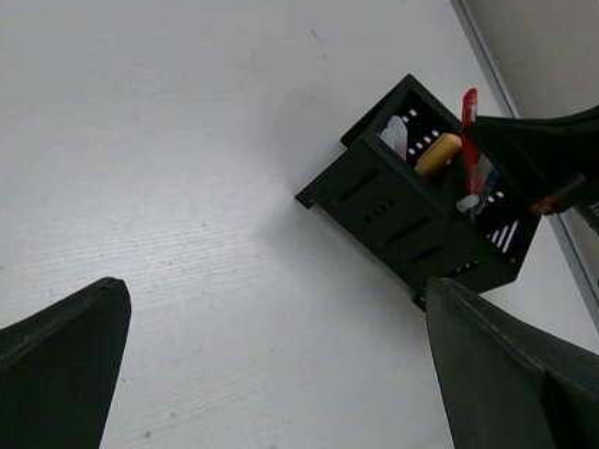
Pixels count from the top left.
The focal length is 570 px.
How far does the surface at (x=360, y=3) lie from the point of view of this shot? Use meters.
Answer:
0.730 m
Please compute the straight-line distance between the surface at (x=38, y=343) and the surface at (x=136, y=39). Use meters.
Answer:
0.522 m
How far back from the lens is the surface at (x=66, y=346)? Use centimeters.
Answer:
10.8 cm
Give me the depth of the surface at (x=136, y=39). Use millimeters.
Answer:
562 mm
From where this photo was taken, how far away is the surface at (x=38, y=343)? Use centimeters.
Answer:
9.7 cm
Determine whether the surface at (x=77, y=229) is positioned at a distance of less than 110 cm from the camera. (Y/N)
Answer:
Y
